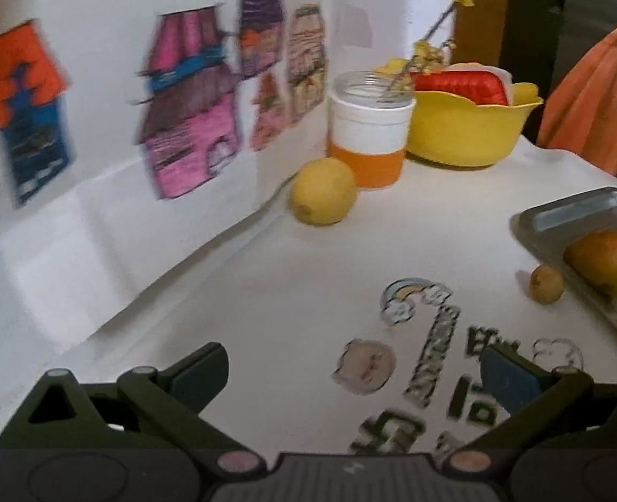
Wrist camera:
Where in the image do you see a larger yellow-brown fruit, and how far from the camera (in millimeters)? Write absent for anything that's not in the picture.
(605,257), 240 mm
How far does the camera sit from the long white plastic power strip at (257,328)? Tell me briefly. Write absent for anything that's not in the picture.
absent
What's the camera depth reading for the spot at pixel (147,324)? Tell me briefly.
I'd estimate 240 mm.
